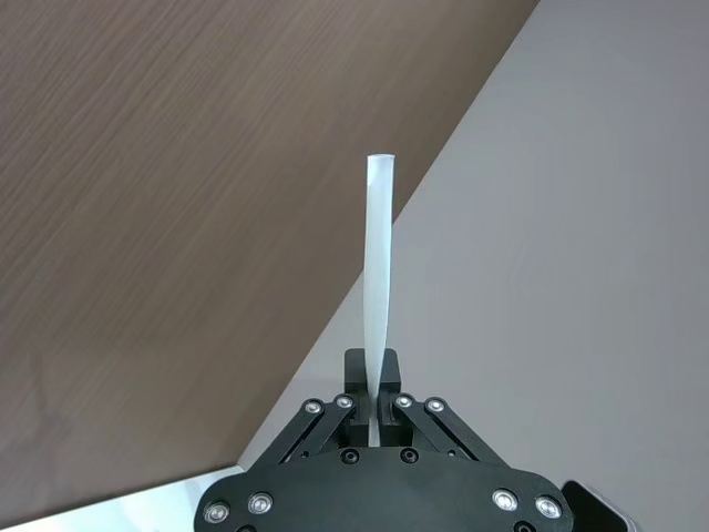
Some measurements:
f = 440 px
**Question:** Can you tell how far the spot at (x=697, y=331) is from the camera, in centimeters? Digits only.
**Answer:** 62.3

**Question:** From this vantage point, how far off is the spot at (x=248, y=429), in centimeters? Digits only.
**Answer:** 75.9

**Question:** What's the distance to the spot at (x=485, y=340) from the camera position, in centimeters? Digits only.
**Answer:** 72.2

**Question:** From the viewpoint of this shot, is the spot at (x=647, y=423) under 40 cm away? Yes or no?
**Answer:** No

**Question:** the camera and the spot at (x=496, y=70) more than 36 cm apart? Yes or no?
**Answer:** Yes

